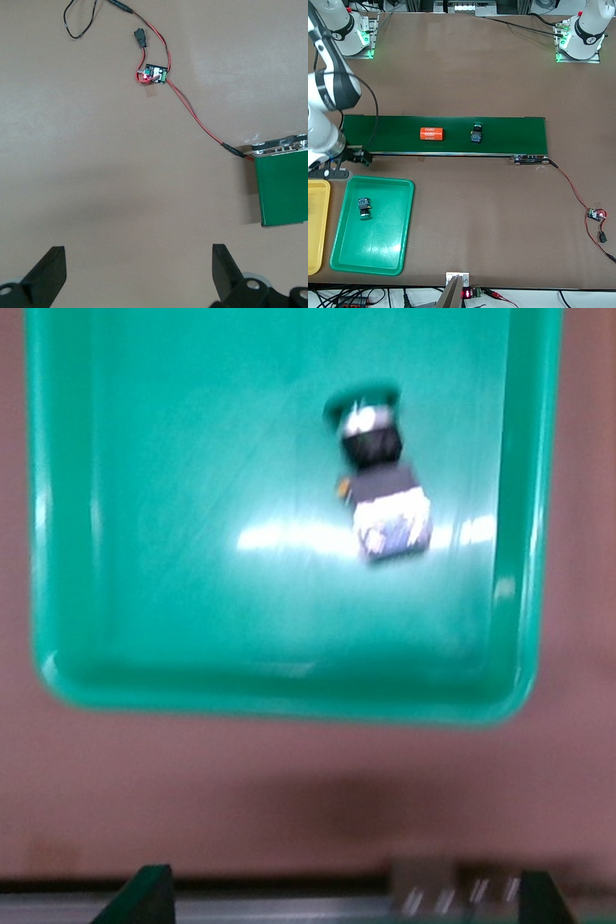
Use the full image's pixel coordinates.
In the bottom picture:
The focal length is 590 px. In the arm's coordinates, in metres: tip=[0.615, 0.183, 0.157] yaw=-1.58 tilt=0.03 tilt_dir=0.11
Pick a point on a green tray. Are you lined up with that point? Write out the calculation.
Green tray: pixel (279, 691)
Where the gripper would land: (369, 755)
Offset right in the picture ≈ -0.045 m
Offset up in the picture ≈ 0.038 m
Picture right, in the arm's axes = (cos(yaw), sin(yaw)) = (cos(-1.58), sin(-1.58)) = (-0.009, -1.000)
Picture up, in the arm's axes = (-sin(yaw), cos(yaw)) = (1.000, -0.009)
Move = offset right * picture right + offset up * picture up = -0.045 * (-0.009, -1.000) + 0.038 * (1.000, -0.009) = (0.038, 0.045) m
Goal = tip + move = (0.615, 0.183) + (0.038, 0.045) = (0.653, 0.228) m
Length of the move = sqrt(0.038^2 + 0.045^2) = 0.059 m
Lined up (within 0.02 m)? 0.059 >= 0.02, so no
